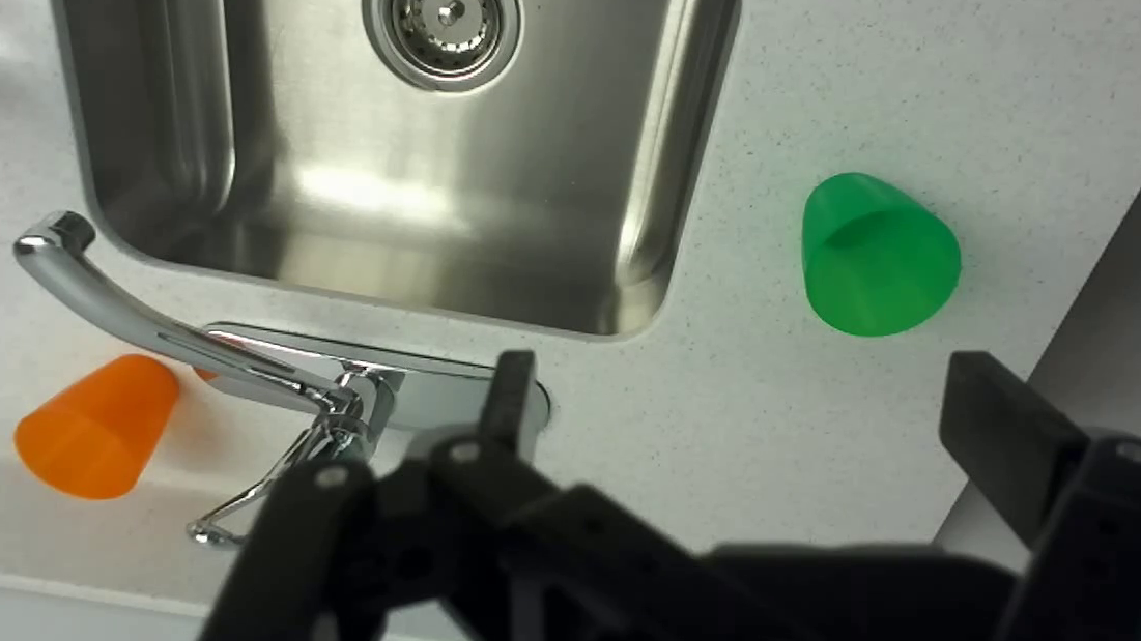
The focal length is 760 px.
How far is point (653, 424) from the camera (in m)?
0.554
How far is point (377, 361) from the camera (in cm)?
52.4
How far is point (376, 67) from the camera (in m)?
0.590
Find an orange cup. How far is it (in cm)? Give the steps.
Position in the image: (113, 429)
Opposite edges: (75, 383), (137, 477)
Apparent span = √((137 − 75)² + (477 − 383)²) = 113 px
Real span ≈ 7.3 cm
Distance from the camera = focal length × real span / apparent span = 760 × 7.3 / 113 = 49.1 cm
